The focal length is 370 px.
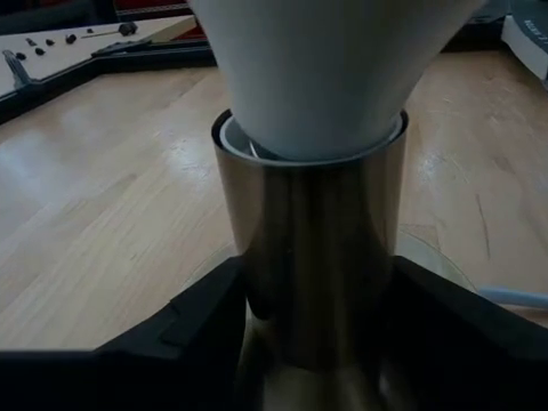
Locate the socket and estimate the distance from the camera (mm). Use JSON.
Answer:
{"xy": [312, 228], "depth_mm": 72}

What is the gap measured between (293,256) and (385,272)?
2.4 centimetres

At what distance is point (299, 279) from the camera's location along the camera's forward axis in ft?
0.260

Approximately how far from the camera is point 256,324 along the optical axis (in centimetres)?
9.7

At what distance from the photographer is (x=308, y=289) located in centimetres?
8.0

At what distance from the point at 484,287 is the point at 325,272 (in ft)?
0.283

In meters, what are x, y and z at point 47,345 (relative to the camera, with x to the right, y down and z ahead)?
(-0.079, 0.049, 0.130)

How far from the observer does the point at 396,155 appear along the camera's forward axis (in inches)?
2.75

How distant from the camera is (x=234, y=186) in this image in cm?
7.5

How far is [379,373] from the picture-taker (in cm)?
9.2

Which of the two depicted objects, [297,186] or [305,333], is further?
[305,333]

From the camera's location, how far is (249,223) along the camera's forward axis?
7.8 centimetres

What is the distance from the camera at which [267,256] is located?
0.080 metres

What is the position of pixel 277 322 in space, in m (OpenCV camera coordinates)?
(0.001, 0.028, 0.089)

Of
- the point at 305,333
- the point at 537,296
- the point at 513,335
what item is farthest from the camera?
the point at 537,296

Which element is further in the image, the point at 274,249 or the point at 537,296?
the point at 537,296

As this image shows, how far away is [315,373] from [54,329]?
0.328ft
